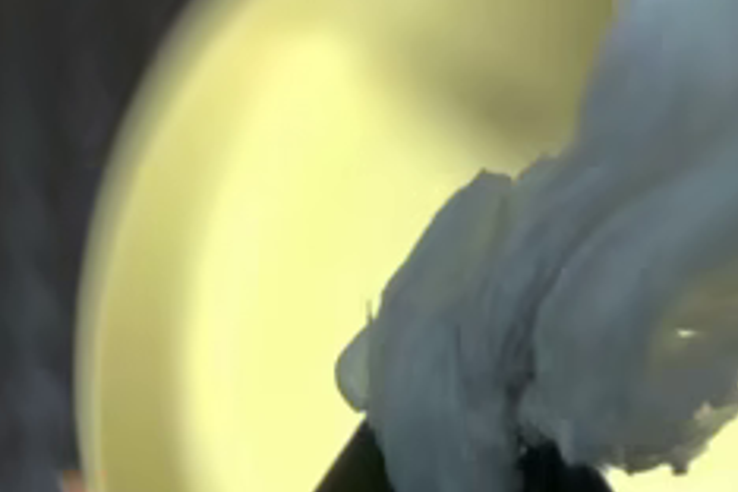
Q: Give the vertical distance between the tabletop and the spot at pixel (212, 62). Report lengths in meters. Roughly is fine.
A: 0.02 m
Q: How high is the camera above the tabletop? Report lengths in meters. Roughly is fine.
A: 0.17 m
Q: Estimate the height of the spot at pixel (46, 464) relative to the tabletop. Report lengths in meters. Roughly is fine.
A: 0.00 m
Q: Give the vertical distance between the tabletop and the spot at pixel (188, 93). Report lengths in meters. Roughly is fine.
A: 0.02 m
